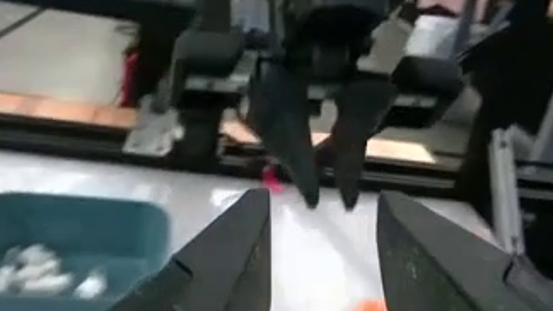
- What is the distance between the camera and point <200, 11>?
- Depth: 634 millimetres.
- Who's closer to the camera, point <33, 110> or point <331, 264>?
- Point <331, 264> is nearer the lens.
- How do point <116, 70> and point <110, 226> compare, which is closer to the camera?
- Point <110, 226> is in front.
- Estimate the distance between the camera and point <33, 219>.
- Depth: 471 millimetres.
